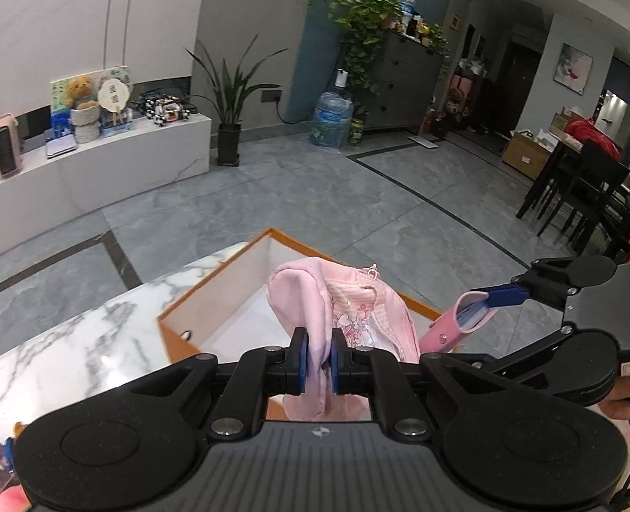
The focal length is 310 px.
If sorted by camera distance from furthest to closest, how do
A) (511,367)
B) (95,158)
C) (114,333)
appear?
(95,158) > (114,333) > (511,367)

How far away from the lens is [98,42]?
0.89 metres

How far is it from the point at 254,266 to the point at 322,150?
6.092ft

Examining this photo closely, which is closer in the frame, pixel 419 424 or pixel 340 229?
pixel 419 424

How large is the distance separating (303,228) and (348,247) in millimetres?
214

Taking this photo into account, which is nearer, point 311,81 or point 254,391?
point 254,391

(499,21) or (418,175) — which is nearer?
(418,175)

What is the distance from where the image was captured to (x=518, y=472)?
37 millimetres

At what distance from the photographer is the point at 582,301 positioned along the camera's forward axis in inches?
5.66

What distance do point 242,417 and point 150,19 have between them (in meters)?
1.67

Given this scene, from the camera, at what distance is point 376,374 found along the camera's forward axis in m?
0.09

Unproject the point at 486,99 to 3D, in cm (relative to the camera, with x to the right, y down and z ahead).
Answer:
(293.9, -271.9, 430.8)

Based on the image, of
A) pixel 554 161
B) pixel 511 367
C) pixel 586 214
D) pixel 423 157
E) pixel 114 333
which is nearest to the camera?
pixel 511 367

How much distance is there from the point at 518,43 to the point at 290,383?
21.546ft

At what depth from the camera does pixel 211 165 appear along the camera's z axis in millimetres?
1647

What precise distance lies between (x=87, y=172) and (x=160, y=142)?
1.239ft

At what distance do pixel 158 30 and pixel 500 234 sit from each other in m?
2.26

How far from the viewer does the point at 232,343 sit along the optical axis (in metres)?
0.41

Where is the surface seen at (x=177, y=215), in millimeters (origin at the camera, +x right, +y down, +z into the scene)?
(-593, -176, 1255)

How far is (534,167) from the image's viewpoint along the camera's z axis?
3.08 m

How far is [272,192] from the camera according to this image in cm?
154.2

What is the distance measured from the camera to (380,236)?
1.42m

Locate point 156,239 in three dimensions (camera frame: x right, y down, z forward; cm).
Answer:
(-62.1, -6.8, 111.8)
